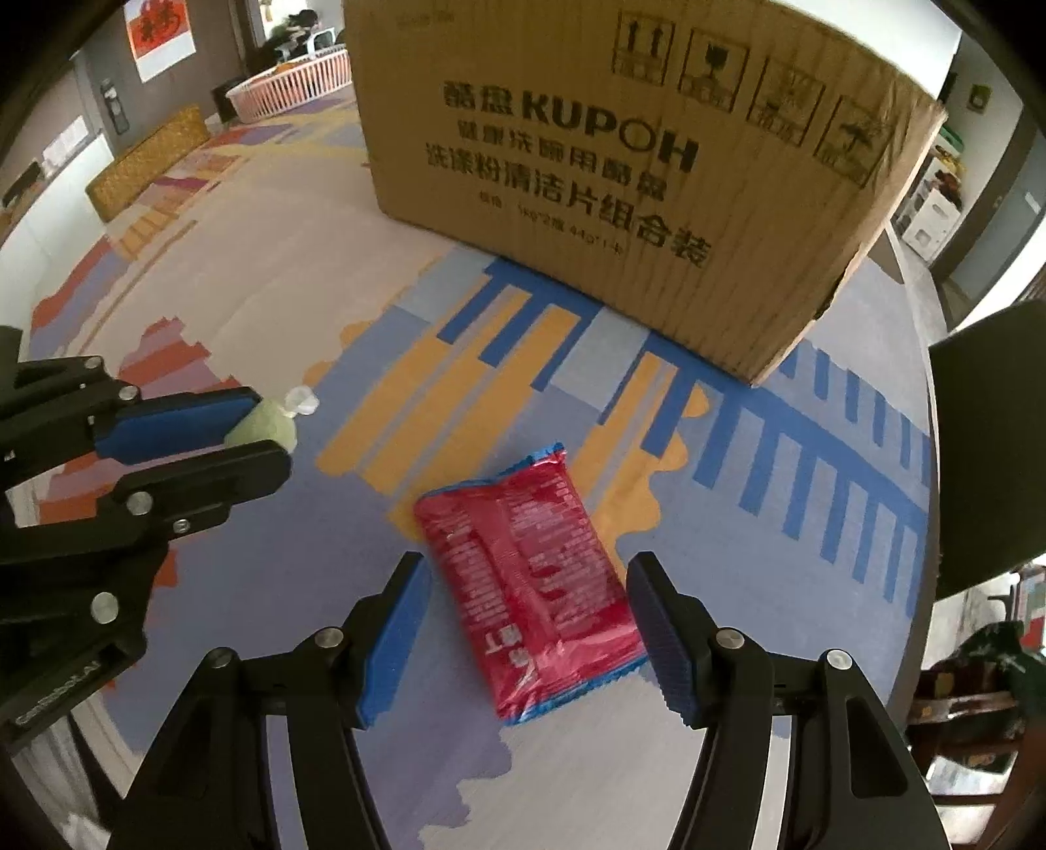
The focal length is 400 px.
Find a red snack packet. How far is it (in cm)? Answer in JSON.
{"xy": [539, 594], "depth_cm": 11.4}
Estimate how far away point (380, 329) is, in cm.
17.2
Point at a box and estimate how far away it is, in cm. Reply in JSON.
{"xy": [703, 163], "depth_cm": 9.2}
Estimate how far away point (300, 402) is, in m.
0.111
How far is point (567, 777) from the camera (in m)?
0.102
